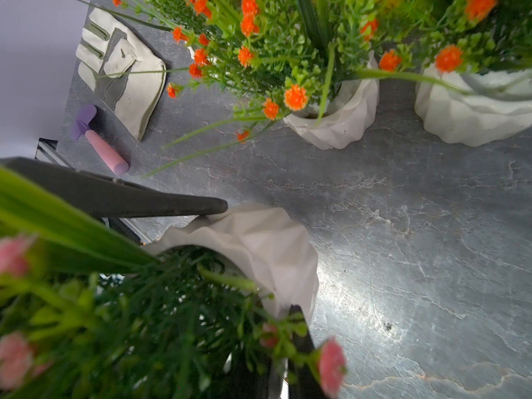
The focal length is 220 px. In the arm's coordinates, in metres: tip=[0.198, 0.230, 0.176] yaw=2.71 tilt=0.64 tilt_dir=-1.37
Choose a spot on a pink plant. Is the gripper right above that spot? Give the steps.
Pink plant: at (331, 364)
Where the gripper would land: (336, 249)
Error right in the image ≈ 0.027 m (measured parallel to the ground, though from here the point appears left of the landing spot)
Error up in the image ≈ 0.005 m (measured parallel to the ground, though from here the point appears below the landing spot)
Image right, in the arm's axes = (cos(yaw), sin(yaw)) = (cos(2.71), sin(2.71)) = (-0.908, 0.418)
Image up, in the arm's axes = (-sin(yaw), cos(yaw)) = (-0.418, -0.908)
Move = error right × image right + error up × image up = 0.027 × (-0.908, 0.418) + 0.005 × (-0.418, -0.908) = (-0.027, 0.007) m
Target = tip + move = (0.198, 0.230) + (-0.027, 0.007) = (0.171, 0.237) m
Distance to move = √((-0.027)² + 0.007²) = 0.028 m
Lined up (within 0.02 m)? 0.028 ≥ 0.02, so no
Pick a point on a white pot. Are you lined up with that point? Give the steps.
White pot: at (475, 119)
Where the gripper would land: (336, 249)
Error right in the image ≈ 0.102 m
Error up in the image ≈ 0.100 m
Image right, in the arm's axes = (cos(yaw), sin(yaw)) = (cos(2.71), sin(2.71)) = (-0.908, 0.418)
Image up, in the arm's axes = (-sin(yaw), cos(yaw)) = (-0.418, -0.908)
Move = error right × image right + error up × image up = 0.102 × (-0.908, 0.418) + 0.100 × (-0.418, -0.908) = (-0.134, -0.048) m
Target = tip + move = (0.198, 0.230) + (-0.134, -0.048) = (0.064, 0.182) m
Distance to move = √((-0.134)² + (-0.048)²) = 0.142 m
Lined up (within 0.02 m)? 0.142 ≥ 0.02, so no
